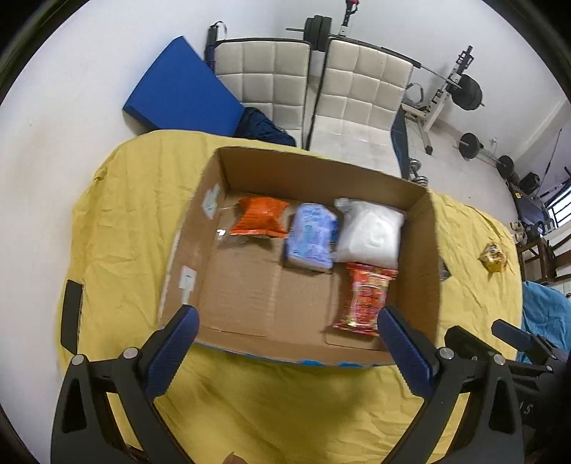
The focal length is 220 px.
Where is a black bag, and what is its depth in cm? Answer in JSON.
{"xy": [254, 126], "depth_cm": 78.3}
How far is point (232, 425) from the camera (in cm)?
25.1
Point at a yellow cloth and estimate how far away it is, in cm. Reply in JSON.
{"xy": [266, 411], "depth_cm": 26.6}
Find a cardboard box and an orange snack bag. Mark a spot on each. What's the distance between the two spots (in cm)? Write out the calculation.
Cardboard box: at (260, 306), depth ≈ 33.0 cm
Orange snack bag: at (262, 211), depth ≈ 32.7 cm
Offset across the image ≈ 14.6 cm
Depth offset = 33.0 - 32.7 = 0.3 cm
Distance = √(offset across the image² + depth offset²) = √(14.6² + 0.3²) = 14.6 cm
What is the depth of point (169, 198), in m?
0.36
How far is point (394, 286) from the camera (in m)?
0.35
